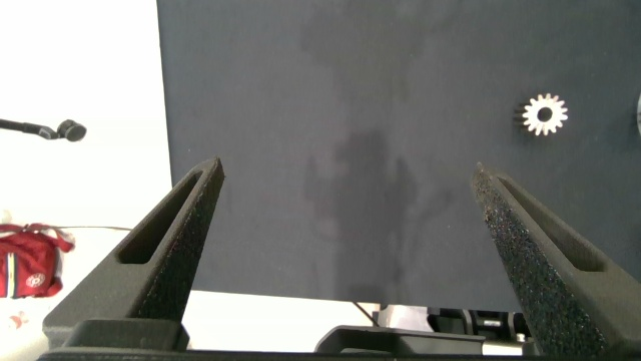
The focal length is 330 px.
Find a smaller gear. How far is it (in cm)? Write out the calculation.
Location: (544, 115)
Endpoints: (530, 102), (559, 127)
Size in the image = √((559 − 530)² + (127 − 102)²) = 38 px
Real size ≈ 3.9 cm
Depth = focal length × real size / size in the image = 330 × 3.9 / 38 = 33.9 cm
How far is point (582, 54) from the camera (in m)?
0.339
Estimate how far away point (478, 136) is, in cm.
36.8
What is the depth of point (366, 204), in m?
0.401
